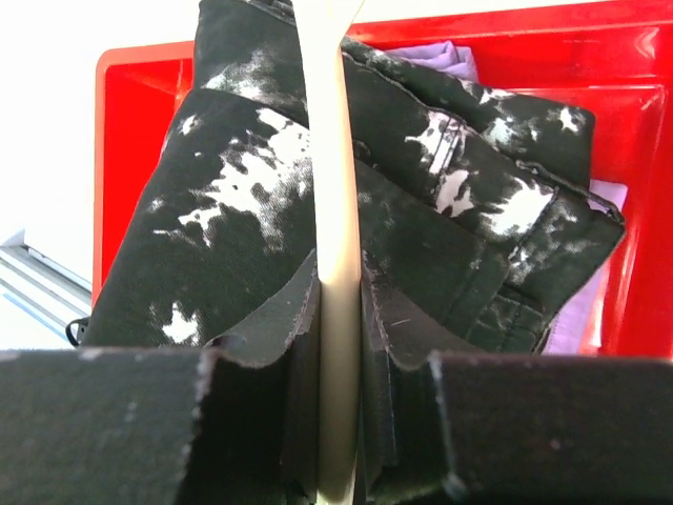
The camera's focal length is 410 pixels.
In terms of distance from the camera, does point (102, 218) exceed point (264, 20)? Write 1 for yes and 0 for no. 1
Estimate the camera's range to the black trousers located at (226, 211). 19.2 cm
Distance of point (383, 207) from the lens? 18.9 cm
Could you work out the distance between the black trousers located at (226, 211) and point (102, 218)? 20.6 cm
Work out how far point (375, 279) is from the camera's viewpoint. 10.9 cm
